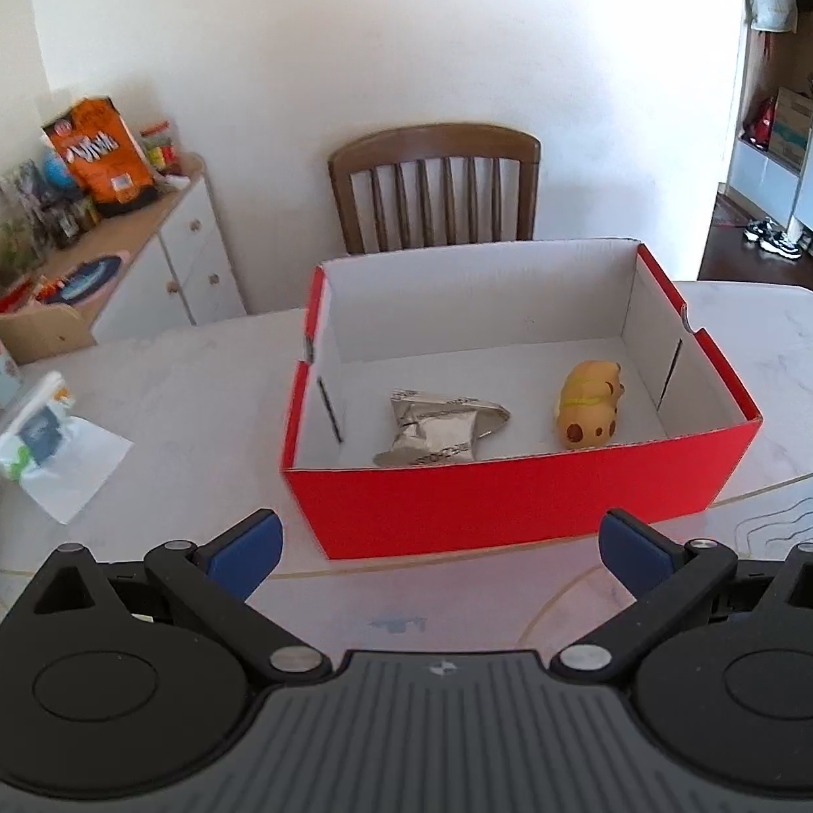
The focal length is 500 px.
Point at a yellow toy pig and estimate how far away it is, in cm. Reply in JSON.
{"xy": [589, 405], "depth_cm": 34.2}
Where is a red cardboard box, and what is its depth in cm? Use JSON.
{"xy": [513, 504], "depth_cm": 27.2}
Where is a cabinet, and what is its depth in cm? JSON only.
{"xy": [177, 267], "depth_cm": 79.0}
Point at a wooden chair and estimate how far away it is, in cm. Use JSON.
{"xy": [436, 141], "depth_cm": 92.5}
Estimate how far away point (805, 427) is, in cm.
36.5
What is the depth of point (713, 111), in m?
0.919
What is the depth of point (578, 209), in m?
1.106
